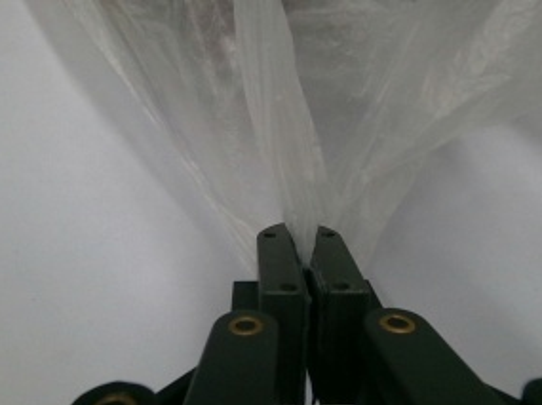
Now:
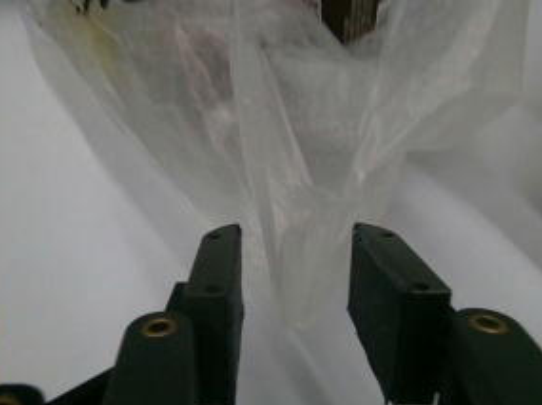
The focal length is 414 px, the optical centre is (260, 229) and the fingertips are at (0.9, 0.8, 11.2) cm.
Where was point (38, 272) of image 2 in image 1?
[12, 241]
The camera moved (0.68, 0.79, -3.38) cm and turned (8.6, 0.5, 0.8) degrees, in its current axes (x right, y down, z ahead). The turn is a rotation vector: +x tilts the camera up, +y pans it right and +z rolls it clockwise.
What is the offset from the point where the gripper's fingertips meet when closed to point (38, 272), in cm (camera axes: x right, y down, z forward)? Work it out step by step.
Match in image 1: (12, 241)
Lens distortion: small
Without the rotation = (12, 241) rotated by (-8.6, -0.5, -0.8) degrees = (4, 308)
Shift in y = 308 - 272 = 36 px
Pixels from centre = 308 - 229 = 79 px
Depth = (focal length * move down - pixels from centre * move ahead) / shift = (414 * 0.79 - 79 * (-3.38)) / 36 = (327.06 - (-267.02)) / 36 = 594.08 / 36 = 16.5 cm
Right of the camera = (x - centre x) * depth / focal length = (38 - 260) * 16.5 / 414 = -8.8 cm
Down from the camera = (y - centre y) * depth / focal length = (272 - 229) * 16.5 / 414 = 1.7 cm
From the fingertips = (right, down, depth) - fingertips = (-8.8, 1.7, 16.5) - (0.9, 0.8, 11.2) = (-9.7, 0.9, 5.3) cm
If I closed now, would that point be between the fingertips? no
